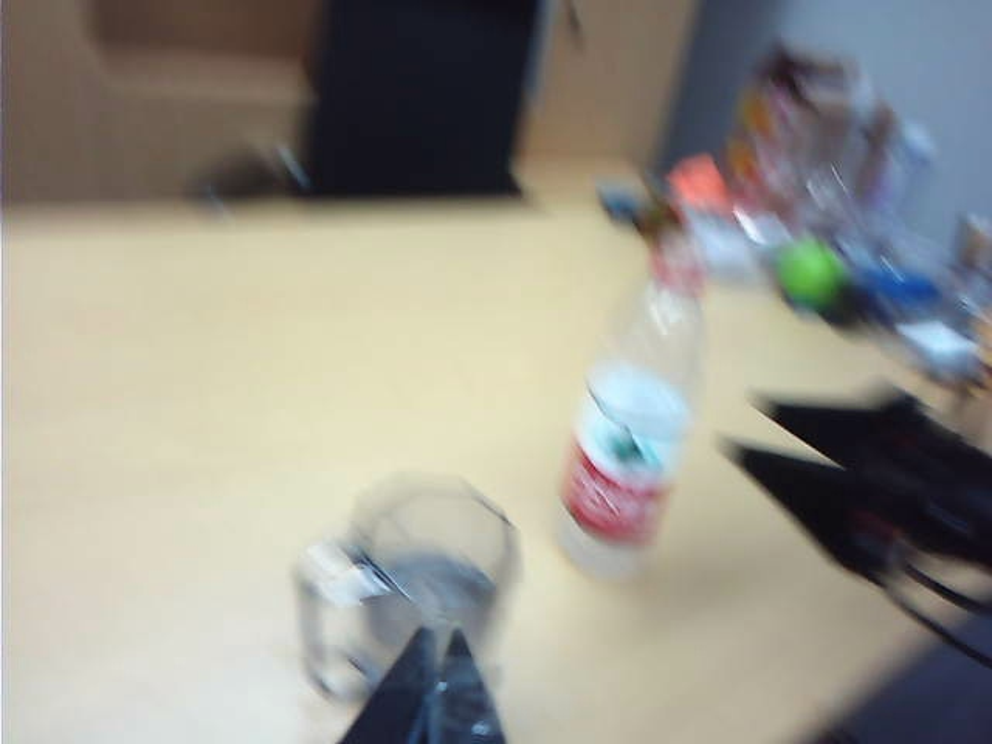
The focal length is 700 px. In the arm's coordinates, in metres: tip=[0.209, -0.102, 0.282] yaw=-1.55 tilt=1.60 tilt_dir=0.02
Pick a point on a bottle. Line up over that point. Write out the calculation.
Bottle: at (628, 450)
Going straight down, the gripper lands: below the image
Error right in the image ≈ 0.104 m
Error up in the image ≈ 0.301 m
Image right, in the arm's axes = (cos(yaw), sin(yaw)) = (cos(-1.55), sin(-1.55)) = (0.021, -1.000)
Image up, in the arm's axes = (-sin(yaw), cos(yaw)) = (1.000, 0.021)
Move = error right · image right + error up · image up = 0.104 · (0.021, -1.000) + 0.301 · (1.000, 0.021) = (0.303, -0.098) m
Target = tip + move = (0.209, -0.102) + (0.303, -0.098) = (0.512, -0.200) m
Distance to move = √(0.303² + (-0.098)²) = 0.318 m
Already lined up (within 0.02 m)? 0.318 ≥ 0.02, so no
